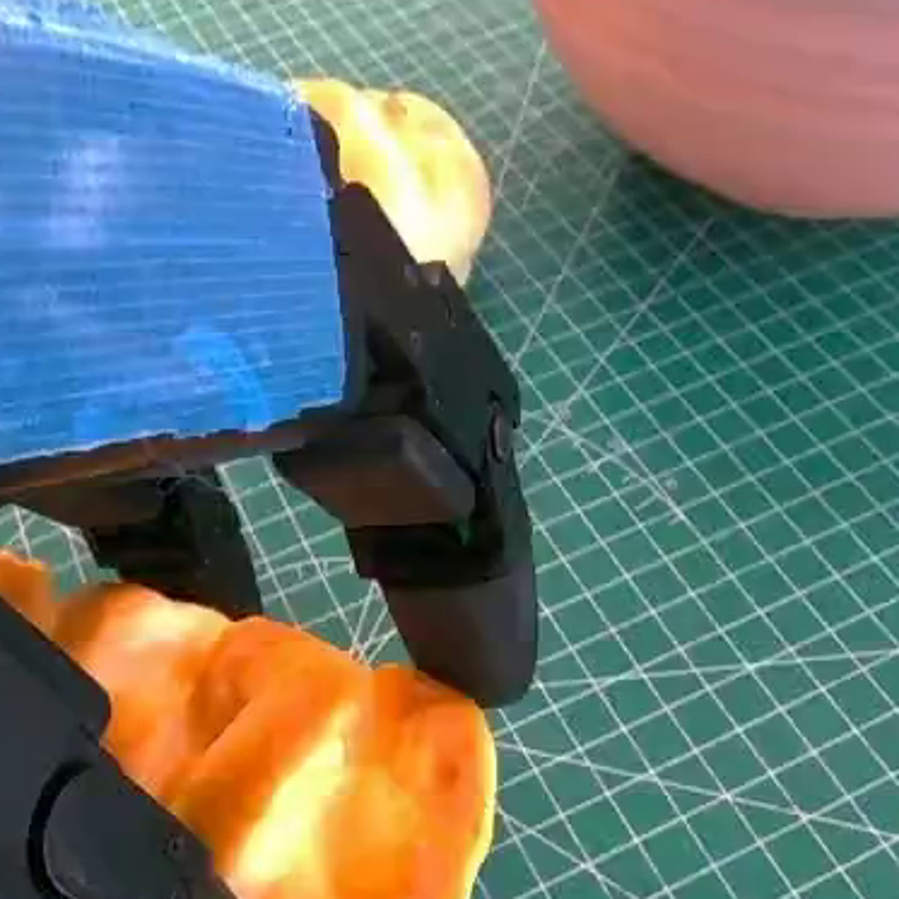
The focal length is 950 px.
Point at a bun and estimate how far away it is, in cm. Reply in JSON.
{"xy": [410, 167], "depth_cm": 21.6}
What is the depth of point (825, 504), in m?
0.206
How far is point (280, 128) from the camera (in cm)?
7.5
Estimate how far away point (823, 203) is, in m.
0.218
